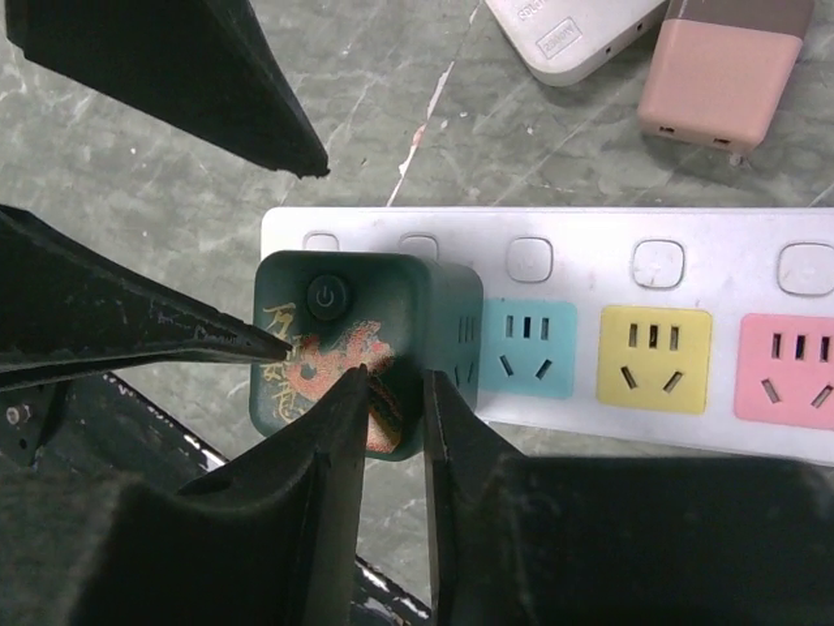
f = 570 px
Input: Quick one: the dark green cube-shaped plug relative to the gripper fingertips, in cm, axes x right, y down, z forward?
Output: (-0.6, -1.9, 0.3)
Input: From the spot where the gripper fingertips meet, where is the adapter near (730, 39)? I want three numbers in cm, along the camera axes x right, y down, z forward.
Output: (10.3, -10.3, 2.6)
